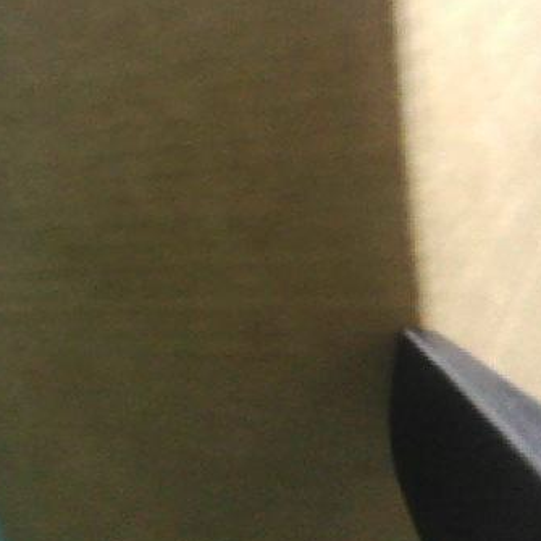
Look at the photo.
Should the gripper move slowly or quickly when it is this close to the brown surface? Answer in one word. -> Slowly
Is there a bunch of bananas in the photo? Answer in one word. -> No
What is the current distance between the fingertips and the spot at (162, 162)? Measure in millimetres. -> 35 mm.
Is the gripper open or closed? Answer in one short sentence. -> It can't be told from this photo, because only one dark finger-like part is in view.
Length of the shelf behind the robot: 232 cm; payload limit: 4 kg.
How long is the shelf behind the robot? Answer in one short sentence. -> The shelf behind the robot is 232 cm long.
